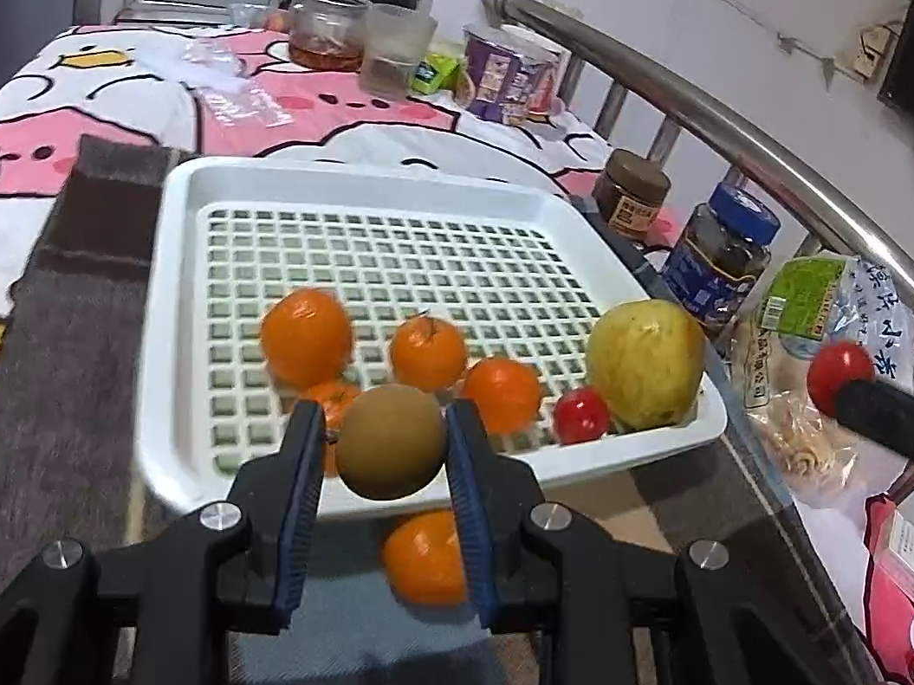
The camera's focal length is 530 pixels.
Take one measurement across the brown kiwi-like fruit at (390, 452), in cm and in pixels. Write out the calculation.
Real span ~ 2.6 cm
Opposite edges: (390, 384), (390, 500)
Span in the image = 500 - 384 = 116 px
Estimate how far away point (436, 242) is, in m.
0.37
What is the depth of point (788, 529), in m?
0.24
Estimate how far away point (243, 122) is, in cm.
48.7
